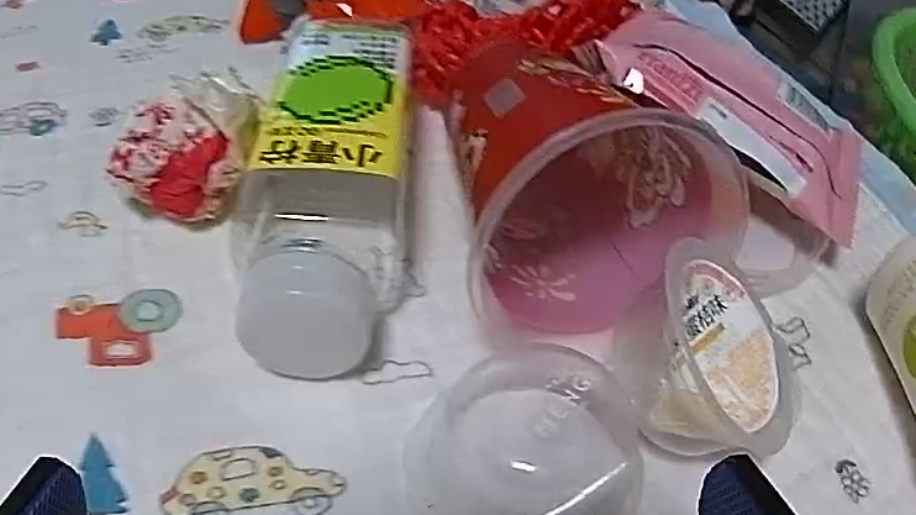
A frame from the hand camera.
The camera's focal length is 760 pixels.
For a person standing opposite the camera and facing it, which side of the bottle at pixel x=328, y=153 is the red printed plastic cup on from their point of view, right or left?
left
If this photo were flipped top-to-bottom, which side of the bottle at pixel x=328, y=153 would the red printed plastic cup be on: left or right?
right
